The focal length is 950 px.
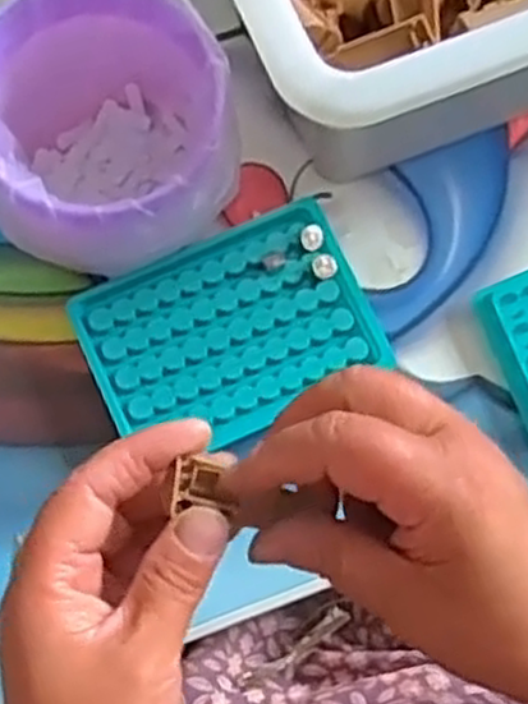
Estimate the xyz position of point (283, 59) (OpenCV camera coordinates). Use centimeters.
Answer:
(0.7, -10.9, 37.9)

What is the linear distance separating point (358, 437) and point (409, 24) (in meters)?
0.21

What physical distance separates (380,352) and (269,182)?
110mm

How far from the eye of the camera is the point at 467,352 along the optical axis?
475 mm

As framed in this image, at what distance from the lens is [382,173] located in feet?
1.64

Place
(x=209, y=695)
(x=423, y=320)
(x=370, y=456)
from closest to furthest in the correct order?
(x=370, y=456) → (x=209, y=695) → (x=423, y=320)

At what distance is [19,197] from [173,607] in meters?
0.19

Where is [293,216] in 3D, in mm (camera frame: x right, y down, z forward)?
(14, -64, 470)

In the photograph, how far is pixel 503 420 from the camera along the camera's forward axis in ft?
1.52

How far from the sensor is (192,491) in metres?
0.31

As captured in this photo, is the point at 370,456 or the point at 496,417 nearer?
the point at 370,456

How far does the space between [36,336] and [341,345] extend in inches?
5.87

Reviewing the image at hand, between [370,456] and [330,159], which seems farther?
[330,159]

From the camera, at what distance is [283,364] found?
44.9cm

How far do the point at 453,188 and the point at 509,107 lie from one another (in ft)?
0.17

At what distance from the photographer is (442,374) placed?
0.47 m

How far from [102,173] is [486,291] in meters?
0.20

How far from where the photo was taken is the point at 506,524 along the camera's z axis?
0.29 meters

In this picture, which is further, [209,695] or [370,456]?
[209,695]

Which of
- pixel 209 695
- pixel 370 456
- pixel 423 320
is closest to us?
pixel 370 456

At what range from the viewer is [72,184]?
490 mm

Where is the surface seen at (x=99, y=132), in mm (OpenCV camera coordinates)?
(-82, -107, 492)

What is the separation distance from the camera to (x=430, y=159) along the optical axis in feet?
1.65
